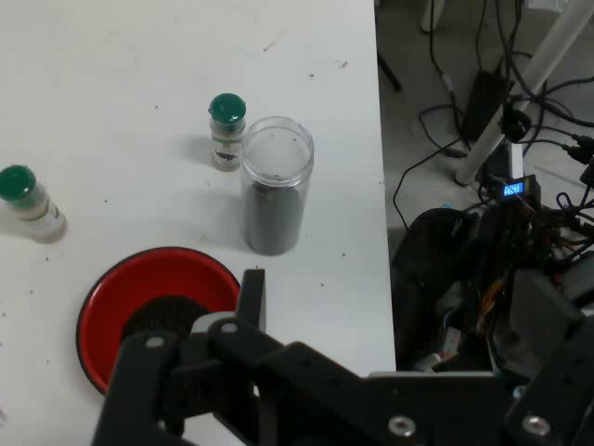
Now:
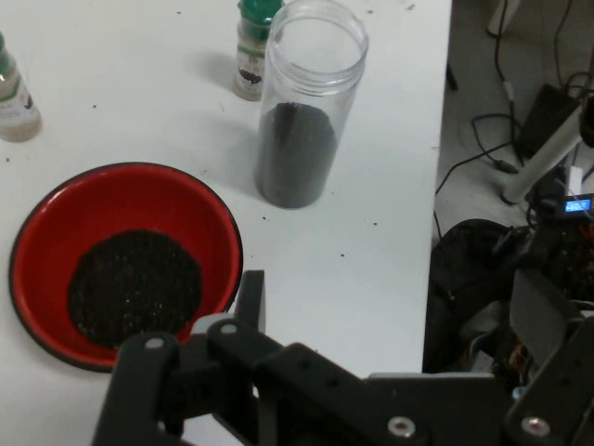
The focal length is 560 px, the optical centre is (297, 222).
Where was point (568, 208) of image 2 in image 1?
[506, 192]
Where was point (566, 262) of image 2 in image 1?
[509, 241]
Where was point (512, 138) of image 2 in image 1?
[457, 125]
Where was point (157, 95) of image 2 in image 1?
[153, 181]
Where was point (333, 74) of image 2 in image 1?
[292, 175]
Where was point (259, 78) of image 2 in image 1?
[233, 156]
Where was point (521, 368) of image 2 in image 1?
[486, 330]
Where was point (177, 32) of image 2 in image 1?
[158, 123]
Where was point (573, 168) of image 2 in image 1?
[513, 144]
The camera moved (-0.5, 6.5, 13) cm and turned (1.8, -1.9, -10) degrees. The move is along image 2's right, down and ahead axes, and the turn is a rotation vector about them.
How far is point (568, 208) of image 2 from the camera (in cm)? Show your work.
Same point in image 1: (506, 192)
Lens distortion: small
With the camera's turn undone = (506, 192) rotated by (-1.8, 1.9, 10) degrees = (528, 248)
Parallax in x = 528 - 568 = -40 px
Pixels from centre = 528 - 297 = 231 px
Depth = (focal length × move right - pixels from centre × move ahead) / parallax = (560 × (-0.5) - 231 × 13) / (-40) = (-280 - 3003) / (-40) = -3283 / (-40) = 82.1 cm
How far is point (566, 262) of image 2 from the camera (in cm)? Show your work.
Same point in image 1: (509, 241)
Lens distortion: small
With the camera's turn undone = (509, 241) rotated by (-1.8, 1.9, 10) degrees = (523, 298)
Parallax in x = 523 - 566 = -43 px
Pixels from centre = 523 - 297 = 226 px
Depth = (focal length × move right - pixels from centre × move ahead) / parallax = (560 × (-0.5) - 226 × 13) / (-43) = (-280 - 2938) / (-43) = -3218 / (-43) = 74.8 cm
